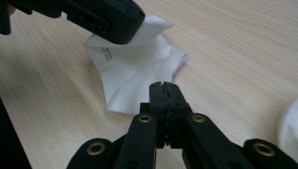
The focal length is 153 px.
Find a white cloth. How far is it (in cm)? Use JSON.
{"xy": [135, 75], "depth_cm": 14.7}
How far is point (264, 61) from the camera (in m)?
0.155
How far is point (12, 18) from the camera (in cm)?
21.7
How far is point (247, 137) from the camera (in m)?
0.120
